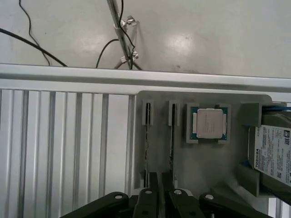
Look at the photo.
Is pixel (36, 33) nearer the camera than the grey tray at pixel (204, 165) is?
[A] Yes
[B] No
B
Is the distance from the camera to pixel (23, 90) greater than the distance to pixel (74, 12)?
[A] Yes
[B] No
B
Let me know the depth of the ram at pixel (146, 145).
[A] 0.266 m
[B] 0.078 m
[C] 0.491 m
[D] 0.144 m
A
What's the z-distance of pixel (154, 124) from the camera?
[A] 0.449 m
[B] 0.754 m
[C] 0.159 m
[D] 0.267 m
D
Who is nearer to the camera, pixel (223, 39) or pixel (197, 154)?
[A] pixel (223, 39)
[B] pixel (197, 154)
B
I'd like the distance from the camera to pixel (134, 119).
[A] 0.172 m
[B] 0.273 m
B
